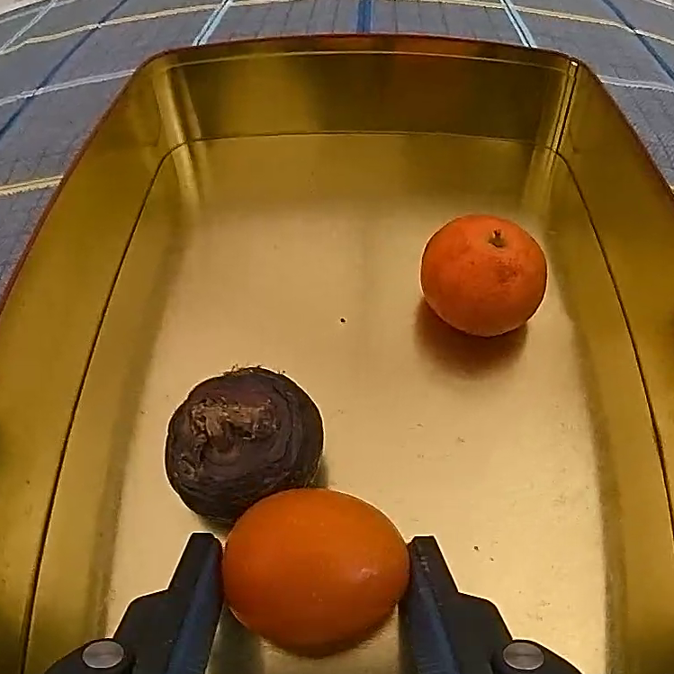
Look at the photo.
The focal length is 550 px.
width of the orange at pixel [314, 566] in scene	3.7cm.
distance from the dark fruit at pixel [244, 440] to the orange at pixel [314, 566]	3.5cm.
